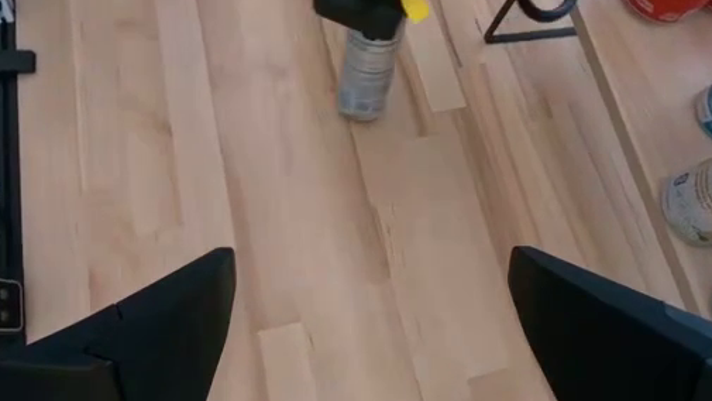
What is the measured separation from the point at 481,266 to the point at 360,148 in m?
0.17

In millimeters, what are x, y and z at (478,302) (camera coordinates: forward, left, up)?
(451, -118, -99)

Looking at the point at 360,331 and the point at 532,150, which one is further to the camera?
the point at 532,150

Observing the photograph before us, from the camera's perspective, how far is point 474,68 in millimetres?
527

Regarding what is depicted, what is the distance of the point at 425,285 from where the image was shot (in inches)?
17.68

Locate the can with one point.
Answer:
(368, 69)

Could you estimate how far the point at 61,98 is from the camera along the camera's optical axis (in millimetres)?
455

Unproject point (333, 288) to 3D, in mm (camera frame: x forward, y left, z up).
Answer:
(437, 22, -83)

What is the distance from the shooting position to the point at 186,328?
7.9cm

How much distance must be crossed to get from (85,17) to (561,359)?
1.877 ft

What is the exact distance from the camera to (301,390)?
408 millimetres

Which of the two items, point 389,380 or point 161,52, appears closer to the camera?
point 389,380

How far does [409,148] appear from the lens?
0.49 m

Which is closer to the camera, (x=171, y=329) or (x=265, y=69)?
(x=171, y=329)

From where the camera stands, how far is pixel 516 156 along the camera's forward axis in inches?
19.76

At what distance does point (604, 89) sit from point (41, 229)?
51.3 centimetres

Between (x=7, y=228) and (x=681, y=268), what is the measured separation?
0.56 m

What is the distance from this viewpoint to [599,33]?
0.38 metres
